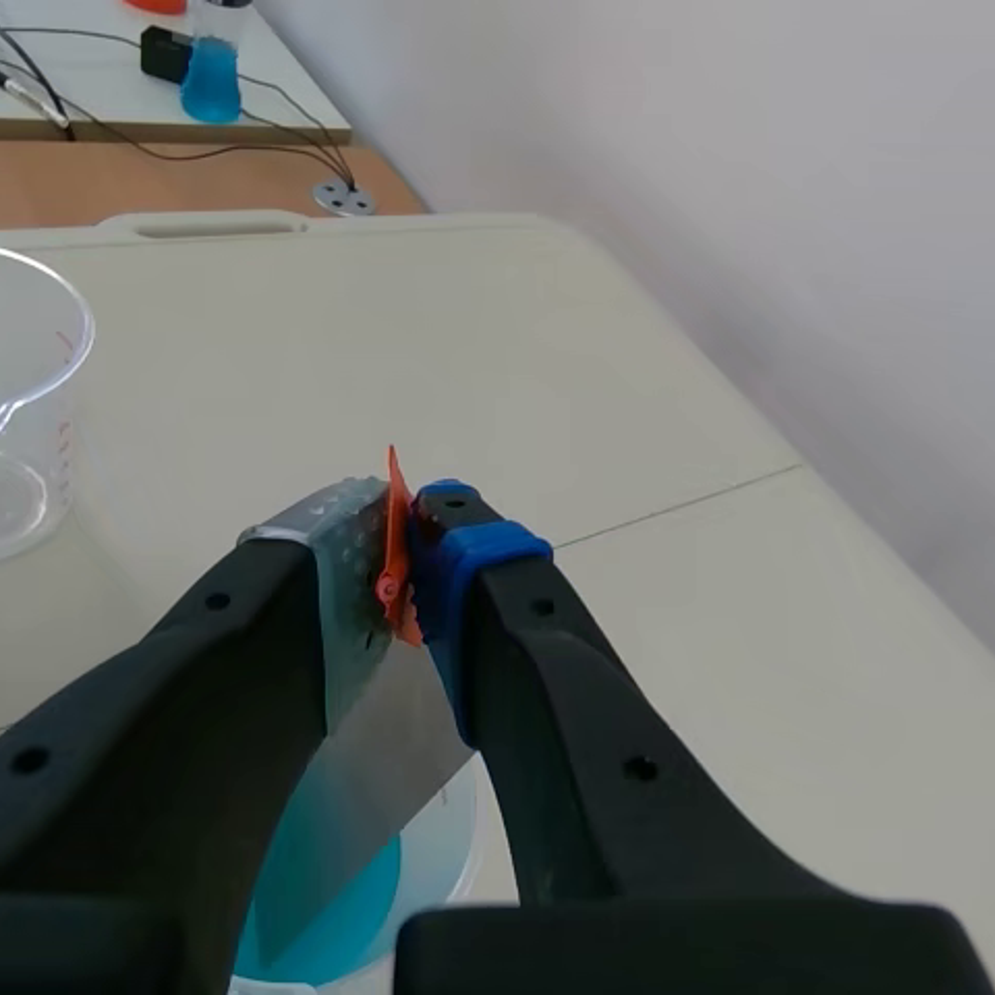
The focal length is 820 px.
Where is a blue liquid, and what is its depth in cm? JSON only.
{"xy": [210, 92], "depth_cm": 92.6}
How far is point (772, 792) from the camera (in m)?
0.33
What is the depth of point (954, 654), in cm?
41.8
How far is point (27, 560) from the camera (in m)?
0.30
